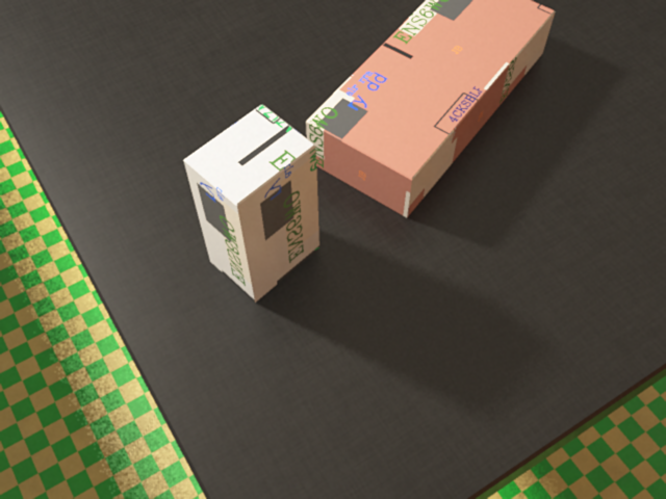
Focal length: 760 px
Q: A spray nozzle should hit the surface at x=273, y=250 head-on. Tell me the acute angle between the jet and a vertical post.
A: 90°
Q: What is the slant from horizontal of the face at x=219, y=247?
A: 90°
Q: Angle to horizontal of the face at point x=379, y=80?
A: 0°
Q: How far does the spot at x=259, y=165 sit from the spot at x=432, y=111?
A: 13.5 centimetres
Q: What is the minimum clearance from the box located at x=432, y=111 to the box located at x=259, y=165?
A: 4.2 centimetres
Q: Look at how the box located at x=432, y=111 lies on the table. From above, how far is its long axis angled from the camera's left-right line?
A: 54°
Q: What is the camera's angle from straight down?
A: 33°
